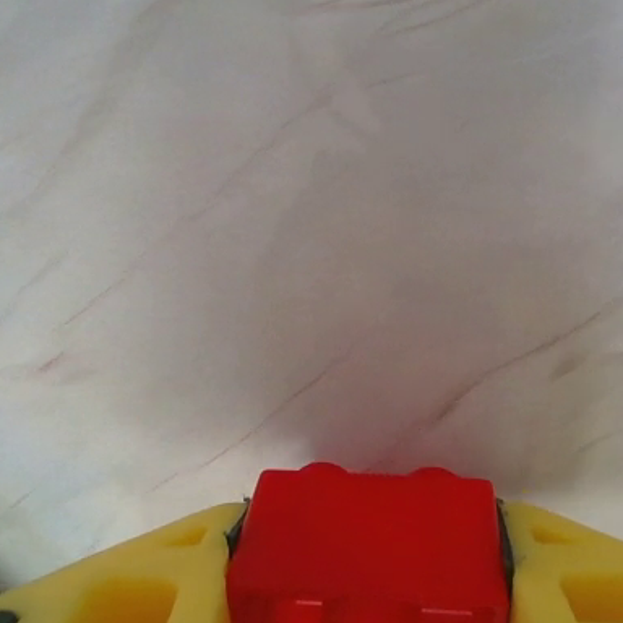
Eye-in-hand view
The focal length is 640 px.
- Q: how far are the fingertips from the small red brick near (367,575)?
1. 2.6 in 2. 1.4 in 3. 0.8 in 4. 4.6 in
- 3
